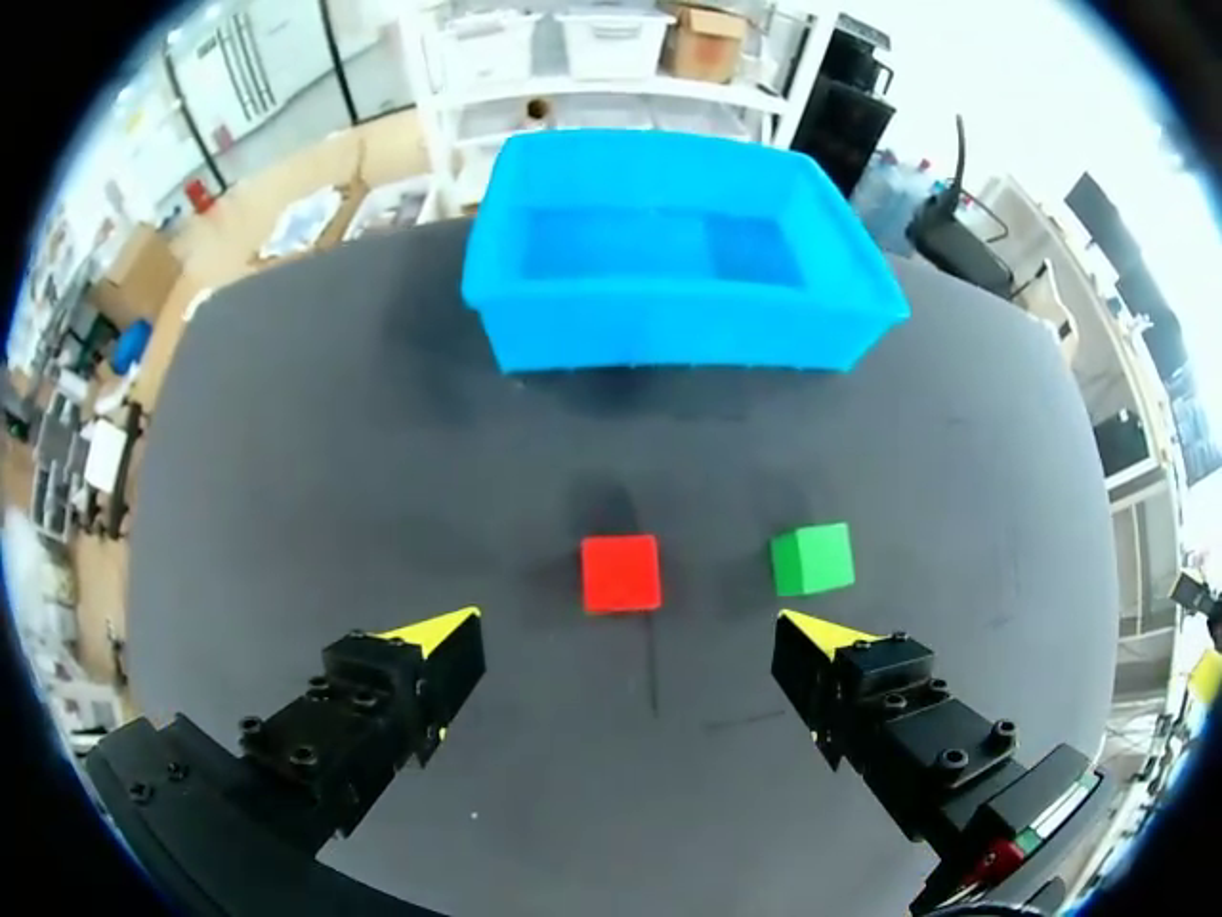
**Question:** Which has fewer pixel columns between it and the image's left edge: the red cube at 621,570 or the green cube at 814,558?
**Answer:** the red cube

**Question:** When sorting by increasing size, is it an error if the red cube at 621,570 comes earlier than the empty blue box at 678,268?
**Answer:** no

**Question:** If a scanner moves across this frame left to right, which of the red cube at 621,570 or the green cube at 814,558 gets scanned earlier?
**Answer:** the red cube

